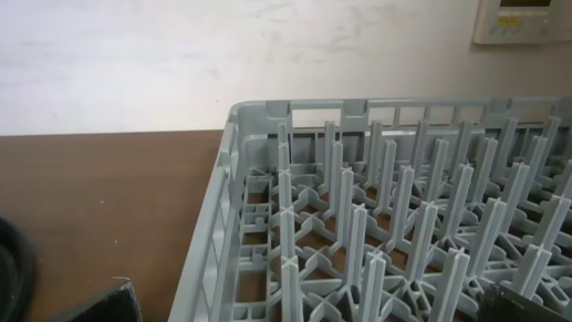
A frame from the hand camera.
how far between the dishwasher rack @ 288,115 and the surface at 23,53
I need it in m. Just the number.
0.427

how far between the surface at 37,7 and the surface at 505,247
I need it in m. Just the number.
0.667

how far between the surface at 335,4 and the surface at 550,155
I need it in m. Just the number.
0.373

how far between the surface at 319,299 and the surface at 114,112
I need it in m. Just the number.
0.488

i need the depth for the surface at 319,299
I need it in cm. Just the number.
27.8

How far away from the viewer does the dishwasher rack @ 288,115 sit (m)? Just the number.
0.439

